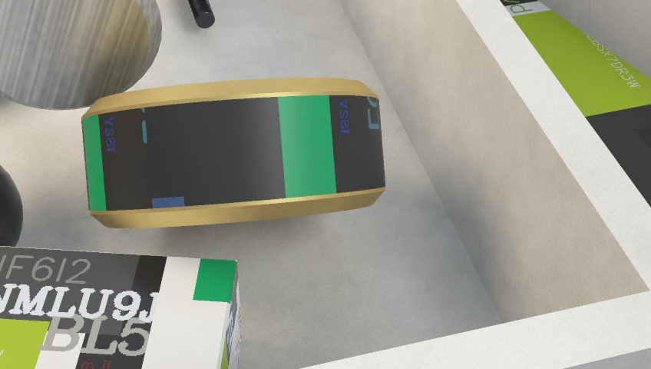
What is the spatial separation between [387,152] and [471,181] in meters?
0.053

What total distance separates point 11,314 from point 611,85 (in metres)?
0.246

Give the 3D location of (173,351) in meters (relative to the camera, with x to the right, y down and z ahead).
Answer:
(-0.037, 0.040, 0.209)

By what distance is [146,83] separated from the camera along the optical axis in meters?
0.336

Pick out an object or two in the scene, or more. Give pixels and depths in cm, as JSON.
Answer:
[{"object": "can", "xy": [232, 151], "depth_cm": 21.1}]

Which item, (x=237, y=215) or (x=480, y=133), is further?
(x=480, y=133)

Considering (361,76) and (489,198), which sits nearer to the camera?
(489,198)

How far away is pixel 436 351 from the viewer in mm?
170

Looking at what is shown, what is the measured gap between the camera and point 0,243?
250 mm

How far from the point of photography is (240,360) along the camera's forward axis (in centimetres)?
25.1

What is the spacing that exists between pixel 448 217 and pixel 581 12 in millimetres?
134

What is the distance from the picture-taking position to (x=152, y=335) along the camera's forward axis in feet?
0.694

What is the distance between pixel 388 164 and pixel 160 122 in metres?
0.115

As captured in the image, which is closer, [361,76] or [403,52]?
[403,52]

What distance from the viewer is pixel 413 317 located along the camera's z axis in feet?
0.865

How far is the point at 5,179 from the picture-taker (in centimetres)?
25.5

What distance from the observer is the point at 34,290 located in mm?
220

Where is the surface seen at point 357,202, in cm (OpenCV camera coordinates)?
(0.8, 0.5, 23.1)
